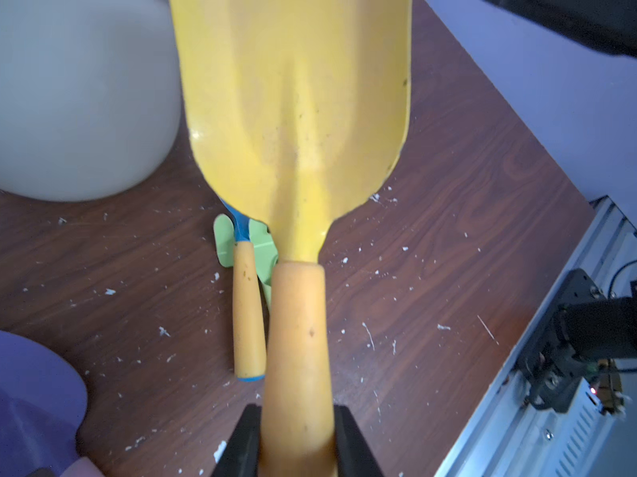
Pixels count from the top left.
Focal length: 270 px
So how far away from us is point (68,57) in this picture? -> 129 mm
please estimate depth for point (426,252) -> 325 mm
Need depth of point (533,288) from the camera. -> 376 mm
